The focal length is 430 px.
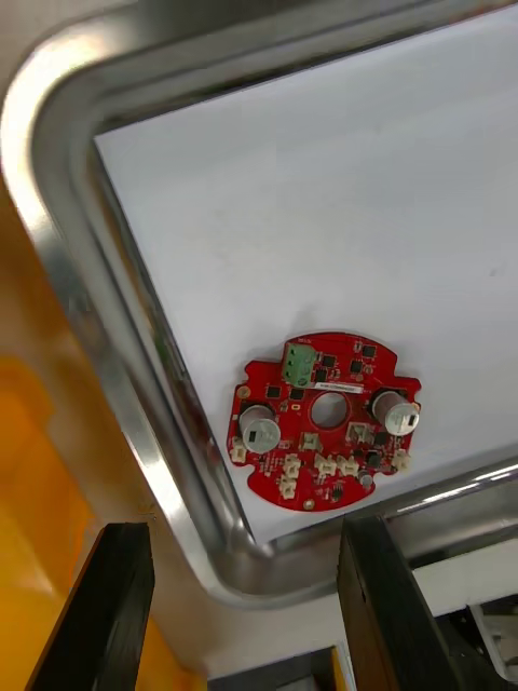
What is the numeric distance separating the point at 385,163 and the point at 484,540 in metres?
0.191

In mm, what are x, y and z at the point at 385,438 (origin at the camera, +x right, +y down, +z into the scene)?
(66, 50, 205)

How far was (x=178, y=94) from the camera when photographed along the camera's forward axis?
5.70 inches

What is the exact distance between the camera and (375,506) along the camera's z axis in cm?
23.3

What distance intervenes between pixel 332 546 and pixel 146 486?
10.4 cm

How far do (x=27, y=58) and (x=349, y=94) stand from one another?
4.14 inches

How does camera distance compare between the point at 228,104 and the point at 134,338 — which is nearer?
the point at 228,104

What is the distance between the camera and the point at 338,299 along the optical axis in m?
0.184

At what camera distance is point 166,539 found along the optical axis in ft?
0.741

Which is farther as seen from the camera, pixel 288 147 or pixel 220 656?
pixel 220 656

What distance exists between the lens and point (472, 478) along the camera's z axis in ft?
0.760

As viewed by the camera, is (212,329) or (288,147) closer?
(288,147)

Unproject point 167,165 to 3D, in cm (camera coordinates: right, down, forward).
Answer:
(-3.0, -6.2, 15.5)

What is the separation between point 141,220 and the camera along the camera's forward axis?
16.1 cm

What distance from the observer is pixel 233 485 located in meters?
0.214

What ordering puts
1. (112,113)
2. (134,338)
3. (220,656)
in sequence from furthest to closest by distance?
1. (220,656)
2. (134,338)
3. (112,113)

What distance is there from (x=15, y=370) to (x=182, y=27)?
0.460ft

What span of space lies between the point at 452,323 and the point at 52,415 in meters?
0.188

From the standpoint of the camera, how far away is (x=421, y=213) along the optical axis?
174 mm

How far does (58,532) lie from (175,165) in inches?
6.13

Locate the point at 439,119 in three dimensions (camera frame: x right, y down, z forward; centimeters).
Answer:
(7.3, -8.2, 16.1)

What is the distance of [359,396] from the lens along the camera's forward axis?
0.652ft

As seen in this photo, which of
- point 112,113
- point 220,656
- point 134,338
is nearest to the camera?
point 112,113
